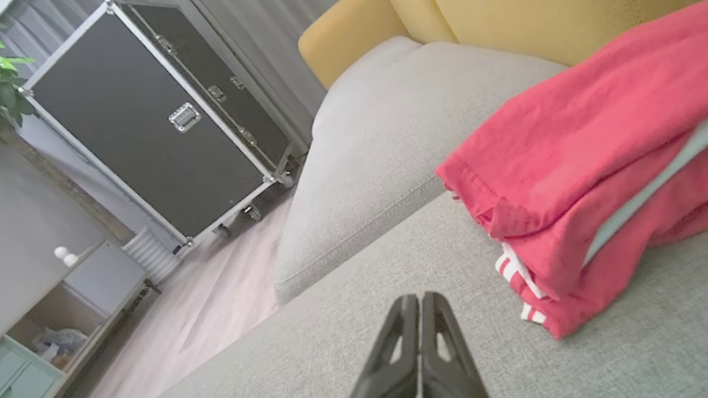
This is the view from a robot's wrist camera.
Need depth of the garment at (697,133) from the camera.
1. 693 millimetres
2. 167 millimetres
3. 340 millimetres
2
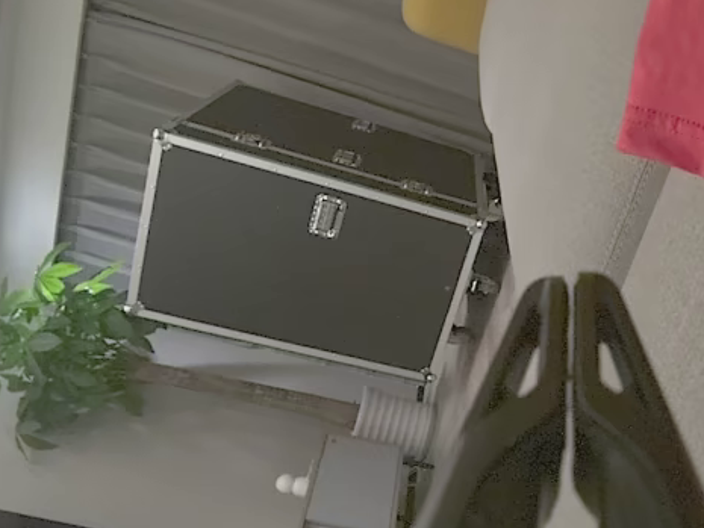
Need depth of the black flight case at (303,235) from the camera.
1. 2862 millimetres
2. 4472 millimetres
1
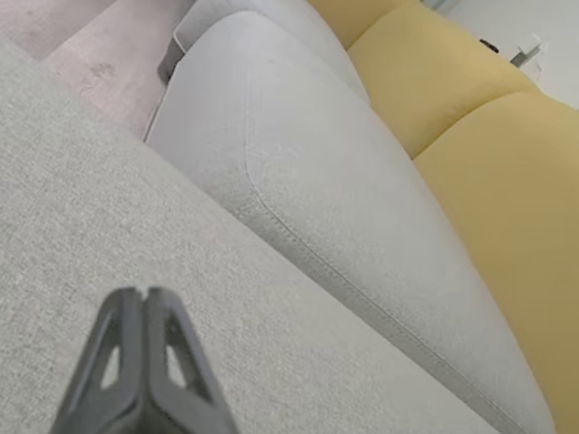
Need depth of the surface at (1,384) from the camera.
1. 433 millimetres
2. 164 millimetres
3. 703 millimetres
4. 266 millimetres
2
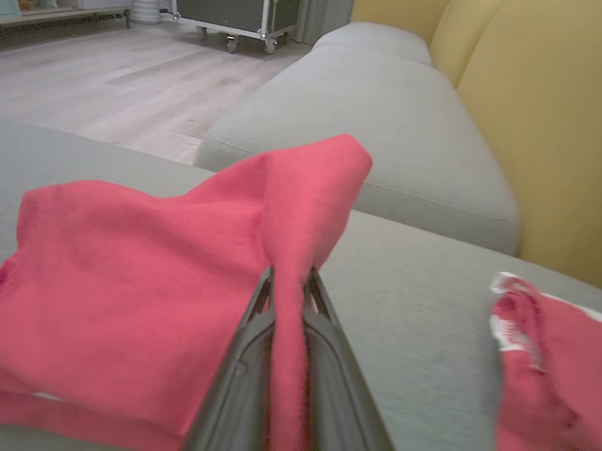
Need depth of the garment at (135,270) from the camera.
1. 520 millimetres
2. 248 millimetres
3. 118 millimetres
3
